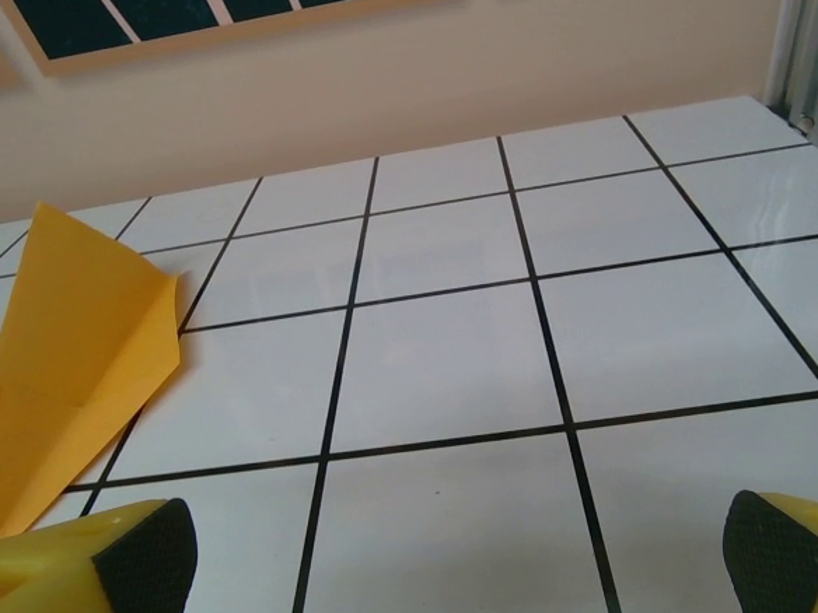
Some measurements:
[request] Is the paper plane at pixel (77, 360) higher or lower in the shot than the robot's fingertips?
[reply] higher
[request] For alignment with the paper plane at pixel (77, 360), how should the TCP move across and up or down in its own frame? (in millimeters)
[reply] left 191 mm; down 68 mm
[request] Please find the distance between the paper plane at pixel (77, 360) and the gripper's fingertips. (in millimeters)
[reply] 266 mm
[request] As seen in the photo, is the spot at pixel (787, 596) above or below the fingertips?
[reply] below
